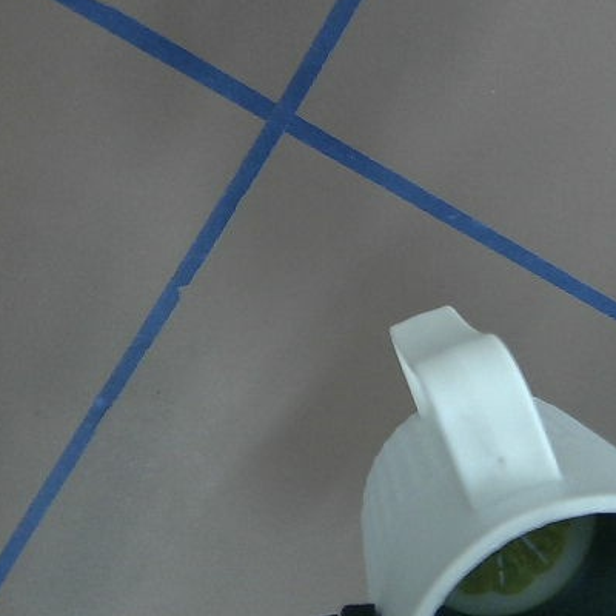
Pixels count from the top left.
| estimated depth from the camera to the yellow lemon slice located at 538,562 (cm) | 20.2 |
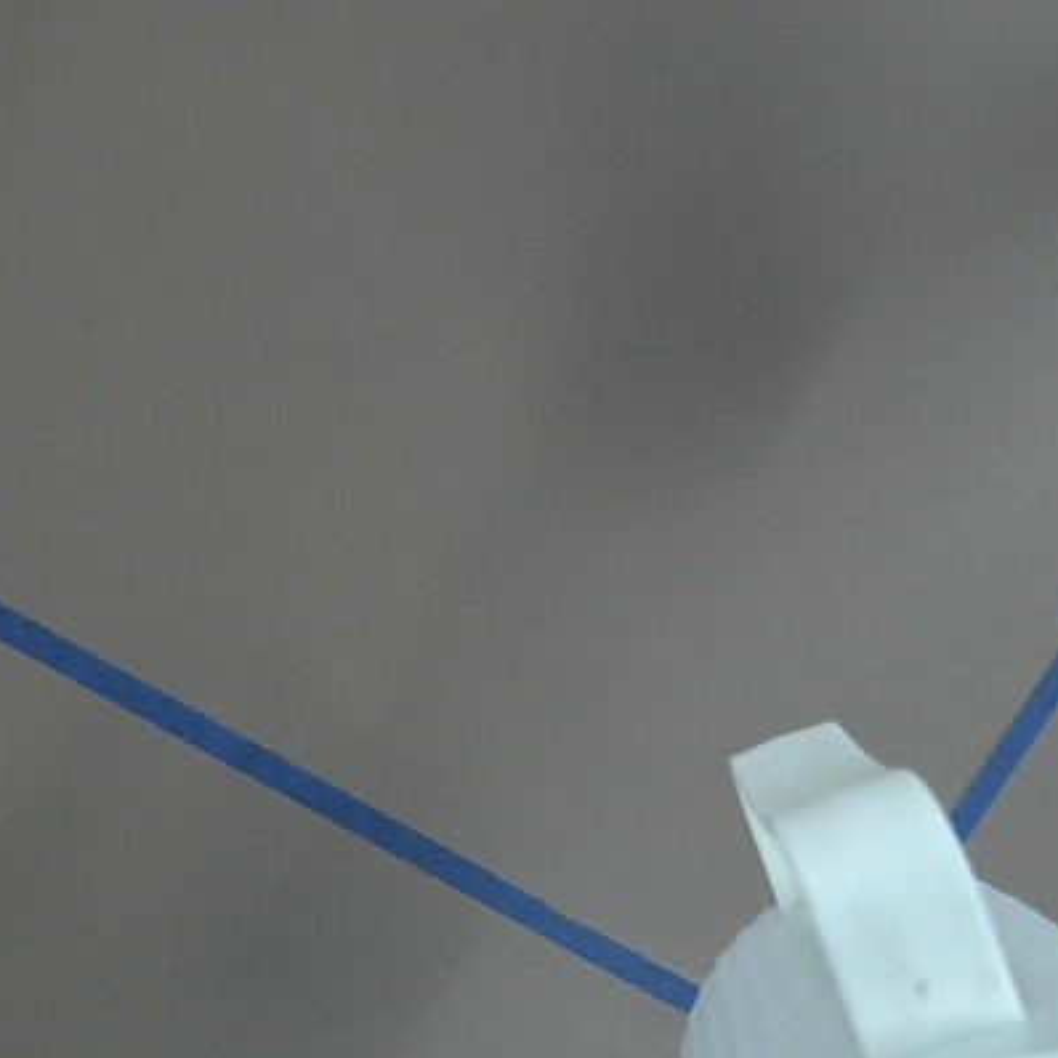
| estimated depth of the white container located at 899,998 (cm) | 14.9 |
